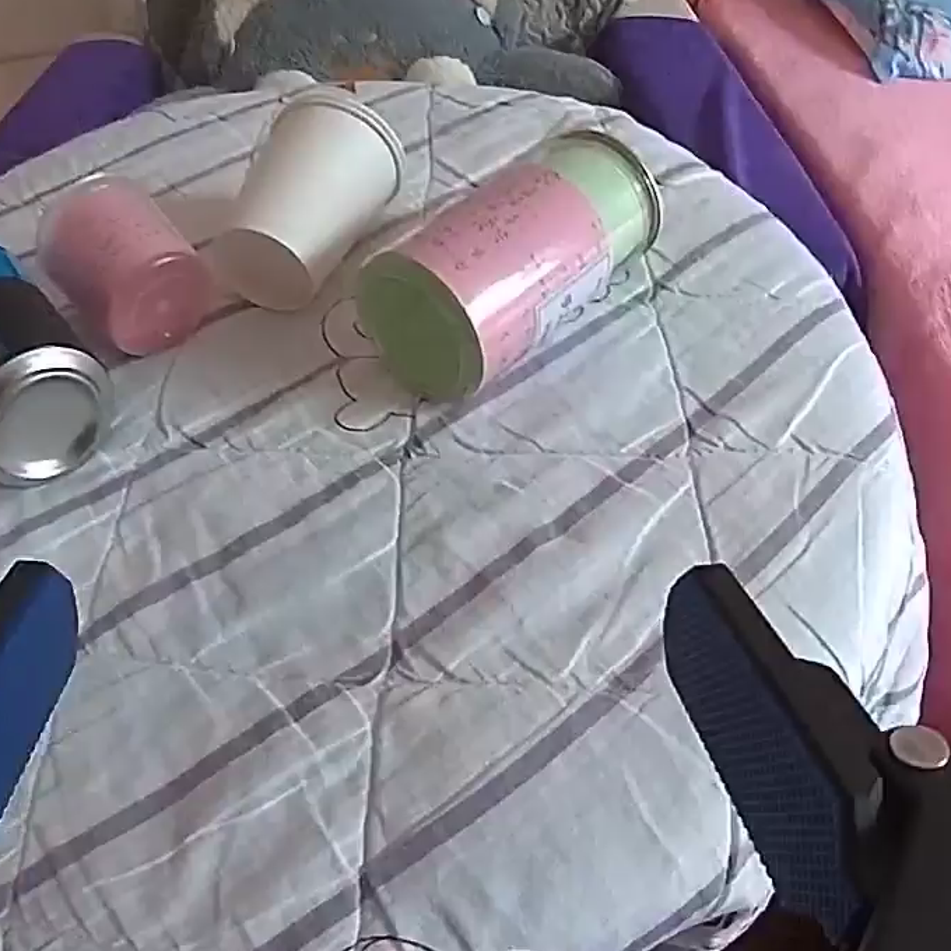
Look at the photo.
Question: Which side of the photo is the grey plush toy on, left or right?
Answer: left

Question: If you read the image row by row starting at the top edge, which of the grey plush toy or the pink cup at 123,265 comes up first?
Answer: the grey plush toy

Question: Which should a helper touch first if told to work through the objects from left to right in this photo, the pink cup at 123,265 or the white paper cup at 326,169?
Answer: the pink cup

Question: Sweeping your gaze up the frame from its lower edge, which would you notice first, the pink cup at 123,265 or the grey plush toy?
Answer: the pink cup

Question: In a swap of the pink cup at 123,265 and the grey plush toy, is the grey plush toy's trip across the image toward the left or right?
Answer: left

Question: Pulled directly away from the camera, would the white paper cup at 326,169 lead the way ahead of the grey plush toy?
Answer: no

